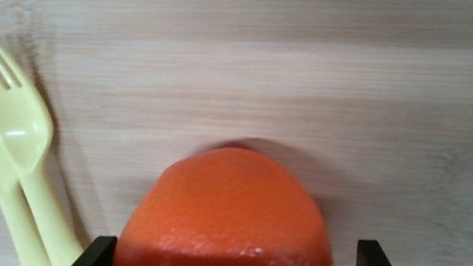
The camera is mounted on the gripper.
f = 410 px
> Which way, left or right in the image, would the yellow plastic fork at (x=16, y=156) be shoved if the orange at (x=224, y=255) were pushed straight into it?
Left
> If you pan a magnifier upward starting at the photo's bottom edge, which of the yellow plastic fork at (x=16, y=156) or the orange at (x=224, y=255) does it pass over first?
The orange
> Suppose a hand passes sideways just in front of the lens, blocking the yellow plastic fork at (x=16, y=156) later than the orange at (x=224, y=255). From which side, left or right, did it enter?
Right
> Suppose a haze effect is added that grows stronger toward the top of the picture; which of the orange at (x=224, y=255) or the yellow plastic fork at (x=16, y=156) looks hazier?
The yellow plastic fork
